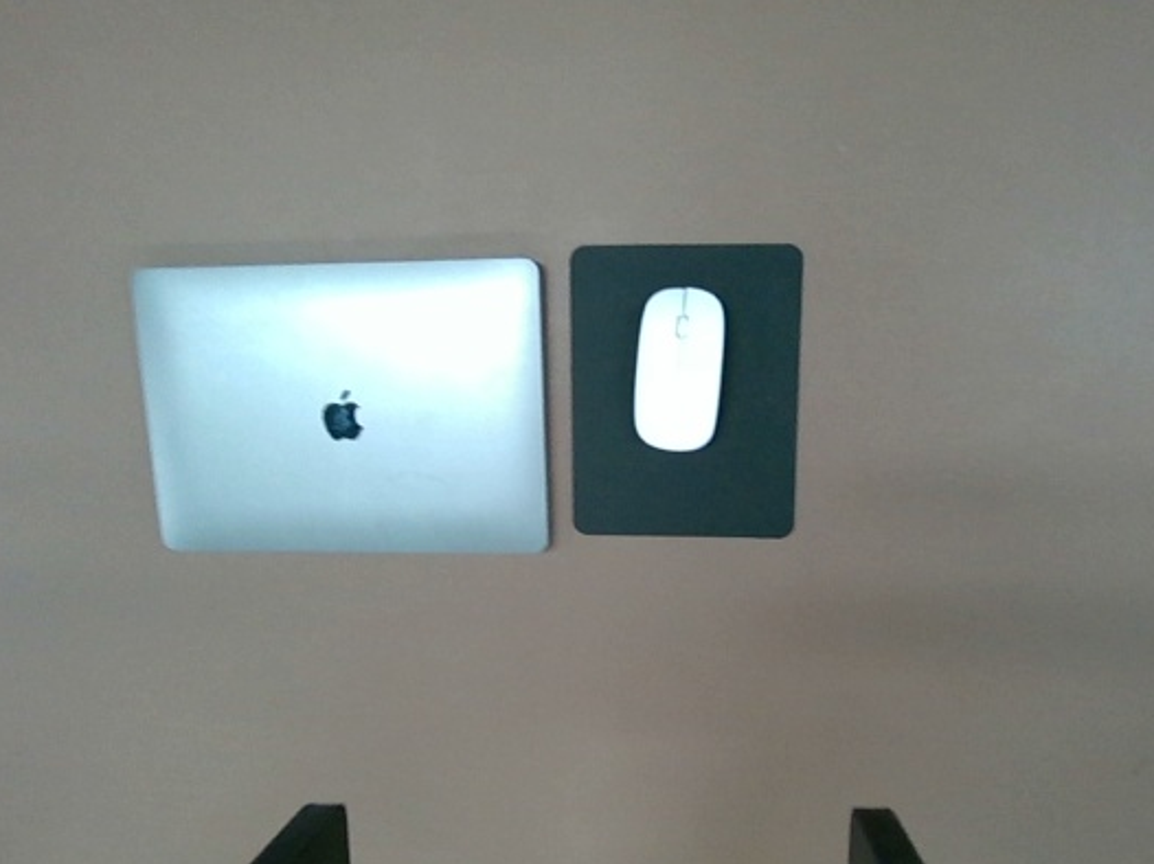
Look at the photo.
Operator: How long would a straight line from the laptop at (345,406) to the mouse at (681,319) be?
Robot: 25.3 centimetres.
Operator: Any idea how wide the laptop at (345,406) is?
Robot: 21.0 centimetres.
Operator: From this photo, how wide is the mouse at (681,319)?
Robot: 6.0 centimetres.
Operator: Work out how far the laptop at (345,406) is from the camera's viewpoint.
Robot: 62.2 centimetres.
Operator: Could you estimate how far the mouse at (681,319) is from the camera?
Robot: 58.9 centimetres.
